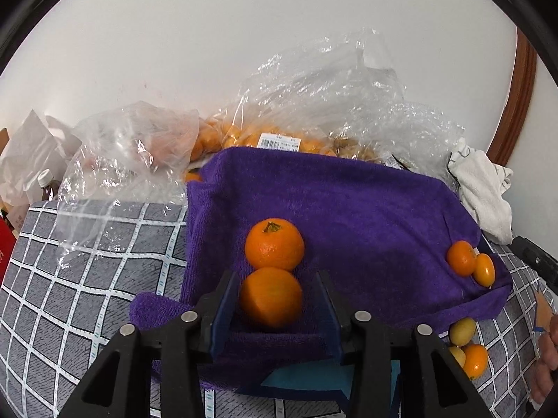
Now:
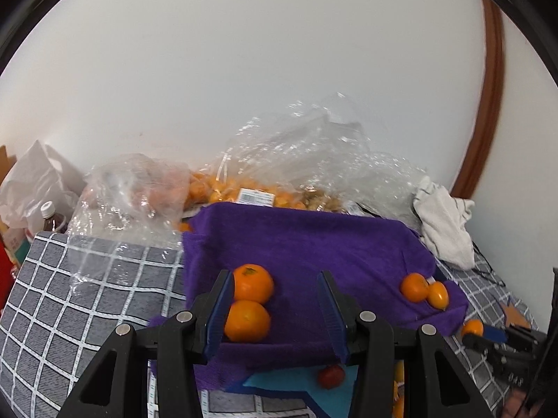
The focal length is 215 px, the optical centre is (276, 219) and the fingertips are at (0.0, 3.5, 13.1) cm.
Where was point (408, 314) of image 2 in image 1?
[454, 290]
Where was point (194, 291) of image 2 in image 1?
[199, 255]
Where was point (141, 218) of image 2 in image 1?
[141, 171]
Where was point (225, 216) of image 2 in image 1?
[242, 162]
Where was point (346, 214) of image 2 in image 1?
[384, 166]
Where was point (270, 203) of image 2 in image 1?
[296, 149]
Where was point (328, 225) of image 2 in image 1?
[364, 177]
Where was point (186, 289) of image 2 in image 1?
[188, 252]
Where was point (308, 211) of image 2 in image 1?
[341, 158]
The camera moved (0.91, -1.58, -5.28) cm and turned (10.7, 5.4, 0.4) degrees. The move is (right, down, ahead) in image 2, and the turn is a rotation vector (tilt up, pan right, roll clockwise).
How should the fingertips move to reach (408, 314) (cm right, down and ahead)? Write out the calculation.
Same point in image 1: (454, 290)
Lens distortion: too large to triangulate
Estimated depth: about 21.2 cm
Right of the camera: about 16.5 cm
Down from the camera: about 11.8 cm
From the fingertips = (right, down, depth) - fingertips = (16.5, 11.8, 21.2) - (0.0, 3.5, 13.1) = (16.5, 8.3, 8.1) cm
Between the fingers? no
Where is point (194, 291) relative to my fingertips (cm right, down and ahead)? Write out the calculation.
Same point in image 1: (199, 255)
Lens distortion: too large to triangulate
Estimated depth: about 16.8 cm
Right of the camera: about -7.0 cm
Down from the camera: about 6.1 cm
From the fingertips = (right, down, depth) - fingertips = (-7.0, 6.1, 16.8) - (0.0, 3.5, 13.1) = (-7.0, 2.6, 3.7) cm
Between the fingers? no
